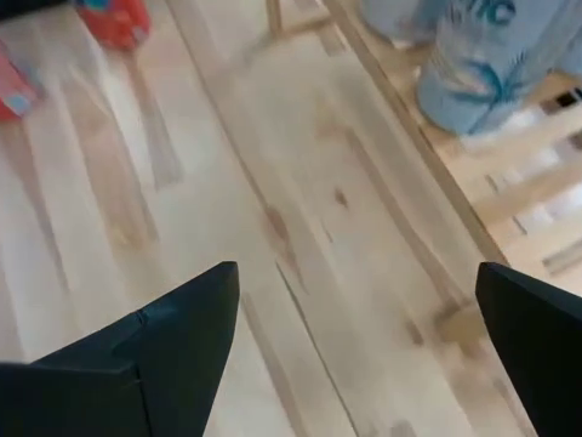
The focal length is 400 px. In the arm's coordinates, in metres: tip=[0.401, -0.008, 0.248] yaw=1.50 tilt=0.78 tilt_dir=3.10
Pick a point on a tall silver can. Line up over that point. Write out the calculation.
Tall silver can: at (505, 38)
Spot straight below the gripper: (350, 355)
Gap right in the image ~ 0.058 m
Gap up in the image ~ 0.100 m
Image right, in the arm's axes = (cos(yaw), sin(yaw)) = (cos(1.50), sin(1.50)) = (0.071, 0.997)
Image up, in the arm's axes = (-sin(yaw), cos(yaw)) = (-0.997, 0.071)
Move = gap right * image right + gap up * image up = 0.058 * (0.071, 0.997) + 0.100 * (-0.997, 0.071) = (-0.096, 0.065) m
Goal = tip + move = (0.401, -0.008) + (-0.096, 0.065) = (0.305, 0.057) m
Distance to move = sqrt((-0.096)**2 + 0.065**2) = 0.116 m
Lined up before the move (within 0.02 m)? 0.116 >= 0.02, so no
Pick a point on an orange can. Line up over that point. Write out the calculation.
Orange can: at (117, 18)
Spot straight below the gripper: (350, 355)
Gap right in the image ~ -0.239 m
Gap up in the image ~ 0.320 m
Image right, in the arm's axes = (cos(yaw), sin(yaw)) = (cos(1.50), sin(1.50)) = (0.071, 0.997)
Image up, in the arm's axes = (-sin(yaw), cos(yaw)) = (-0.997, 0.071)
Move = gap right * image right + gap up * image up = -0.239 * (0.071, 0.997) + 0.320 * (-0.997, 0.071) = (-0.336, -0.216) m
Goal = tip + move = (0.401, -0.008) + (-0.336, -0.216) = (0.065, -0.224) m
Distance to move = sqrt((-0.336)**2 + (-0.216)**2) = 0.399 m
Lined up before the move (within 0.02 m)? 0.399 >= 0.02, so no
